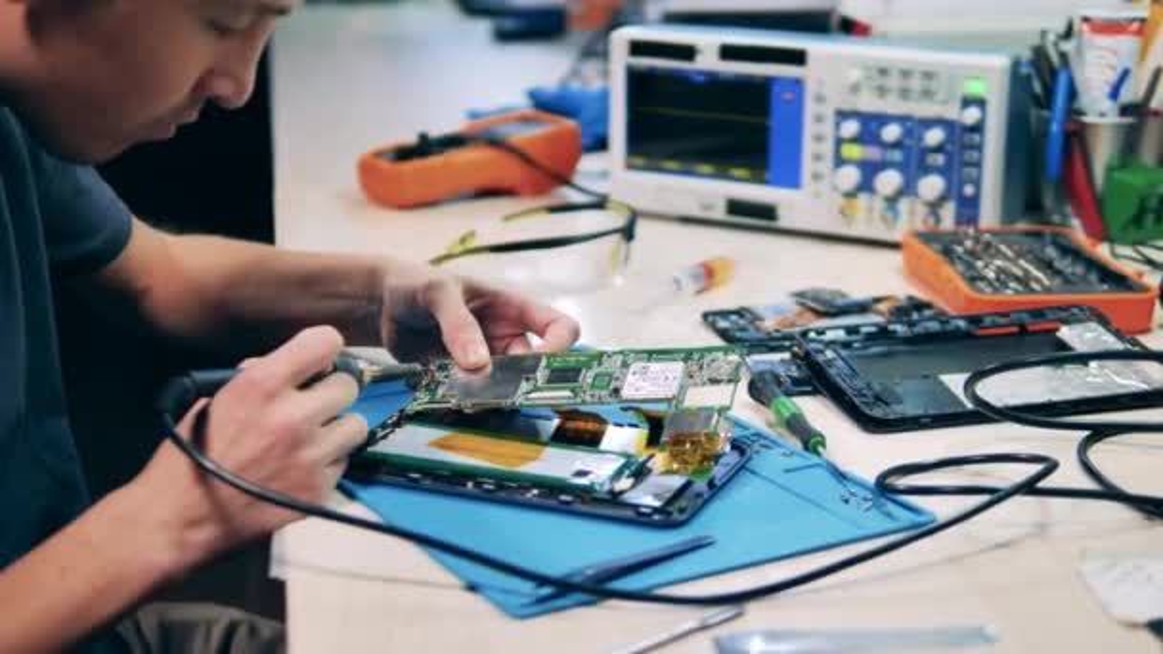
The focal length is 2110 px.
Pick the nearer of the disassembled tablet at (549,463) and the electronic repair tool at (813,132). -> Should be the disassembled tablet.
From end to end, how long is the electronic repair tool at (813,132)? -> Probably 12.9 inches.
Which of these two is the bigger thing: the circuit board component at (586,381), the blue silicone work mat at (561,540)? -> The blue silicone work mat wins.
How far off is the soldering iron at (222,375) from the circuit board component at (586,381)? -> approx 8.2 inches
